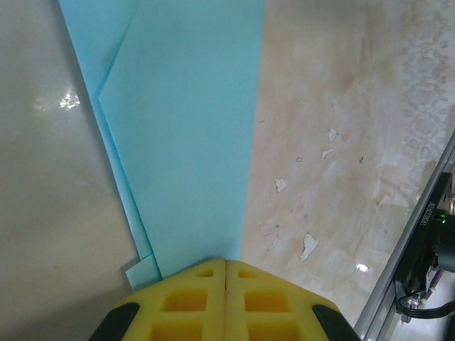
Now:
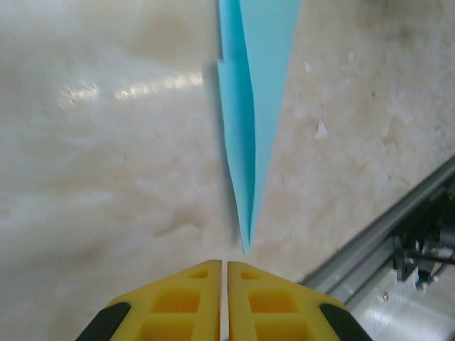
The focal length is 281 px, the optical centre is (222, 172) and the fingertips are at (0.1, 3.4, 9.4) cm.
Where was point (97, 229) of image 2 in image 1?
out of view
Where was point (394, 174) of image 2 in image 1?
[389, 225]
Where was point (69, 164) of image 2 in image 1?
out of view
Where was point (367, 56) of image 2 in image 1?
[350, 120]
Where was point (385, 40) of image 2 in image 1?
[367, 90]
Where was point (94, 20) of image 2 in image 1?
out of view
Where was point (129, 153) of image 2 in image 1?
out of view
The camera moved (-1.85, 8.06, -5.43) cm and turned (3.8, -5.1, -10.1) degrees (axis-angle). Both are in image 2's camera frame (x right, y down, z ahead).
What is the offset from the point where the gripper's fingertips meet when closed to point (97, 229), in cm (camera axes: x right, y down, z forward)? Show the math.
In image 1: out of view, so can't triangulate
Depth ≈ 11.0 cm
Right of the camera = (x - centre x) × depth / focal length = (97 - 222) × 11.0 / 281 = -4.9 cm
Down from the camera = (y - centre y) × depth / focal length = (229 - 172) × 11.0 / 281 = 2.2 cm
Offset = (right, down, depth) - fingertips = (-4.9, 2.2, 11.0) - (0.1, 3.4, 9.4) = (-5.0, -1.2, 1.6) cm
Would closing now pinch that exact spot? no
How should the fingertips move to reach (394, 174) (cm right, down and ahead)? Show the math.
In image 1: (389, 225)
Lens distortion: small
With the camera's turn undone = (389, 225) rotated by (-3.8, 5.1, 10.1) degrees = (414, 281)
Shift in y = 281 - 174 = 107 px
Pixels from centre = 281 - 172 = 109 px
Depth = (focal length × move down - pixels from centre × move ahead) / shift = (281 × 8.06 - 109 × (-5.43)) / 107 = (2264.86 - (-591.87)) / 107 = 2856.73 / 107 = 26.7 cm
Right of the camera ≈ 16.6 cm
Down from the camera ≈ 0.1 cm
Offset = (right, down, depth) - fingertips = (16.6, 0.1, 26.7) - (0.1, 3.4, 9.4) = (16.5, -3.3, 17.3) cm
Would closing now pinch that exact spot? no
